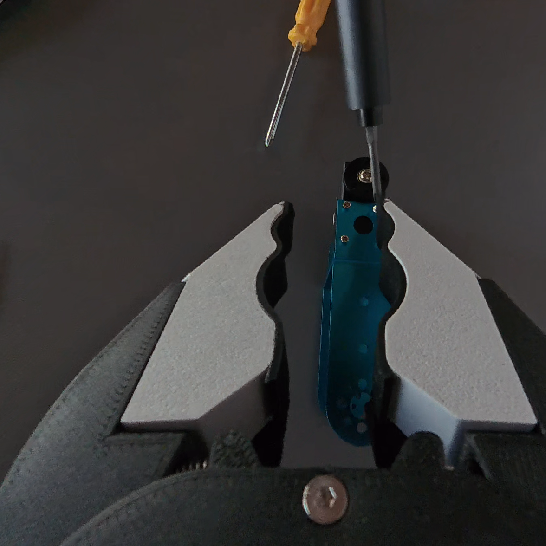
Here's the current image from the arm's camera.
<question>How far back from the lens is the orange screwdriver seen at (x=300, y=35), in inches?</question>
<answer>Approximately 8.4 in.</answer>
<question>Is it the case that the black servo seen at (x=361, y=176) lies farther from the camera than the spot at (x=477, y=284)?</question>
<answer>Yes.</answer>
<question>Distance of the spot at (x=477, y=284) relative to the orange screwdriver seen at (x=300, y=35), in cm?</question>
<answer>Approximately 19.8 cm.</answer>
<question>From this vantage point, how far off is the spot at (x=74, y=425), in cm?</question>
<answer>Approximately 7.3 cm.</answer>
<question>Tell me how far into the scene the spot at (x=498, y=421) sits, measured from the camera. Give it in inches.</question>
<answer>Approximately 2.4 in.</answer>
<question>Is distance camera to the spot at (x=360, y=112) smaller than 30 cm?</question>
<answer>Yes.</answer>
